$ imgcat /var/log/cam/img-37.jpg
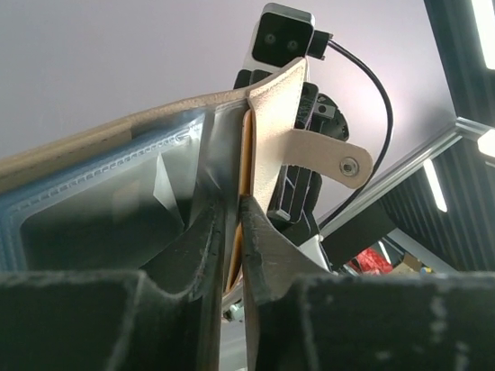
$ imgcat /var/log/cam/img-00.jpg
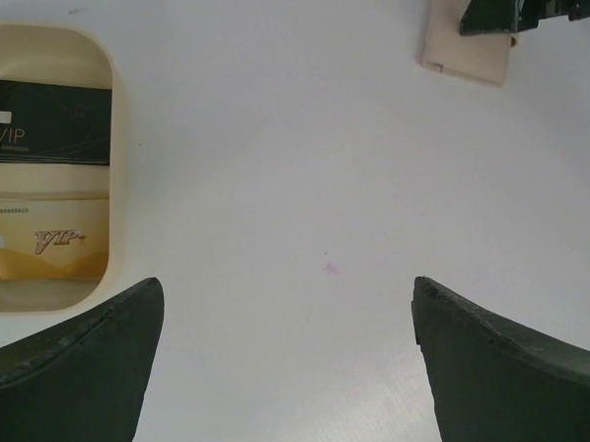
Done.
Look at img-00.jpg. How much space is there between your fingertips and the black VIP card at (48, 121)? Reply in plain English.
approx 251 mm
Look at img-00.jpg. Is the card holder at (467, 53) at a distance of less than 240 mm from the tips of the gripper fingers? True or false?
False.
